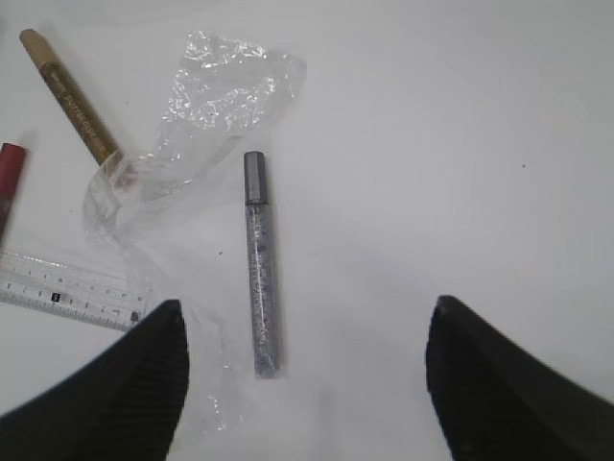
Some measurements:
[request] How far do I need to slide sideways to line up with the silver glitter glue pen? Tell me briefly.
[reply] For the silver glitter glue pen: 0.9 inches left.
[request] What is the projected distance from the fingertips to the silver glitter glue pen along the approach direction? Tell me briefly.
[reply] Roughly 5.2 inches.
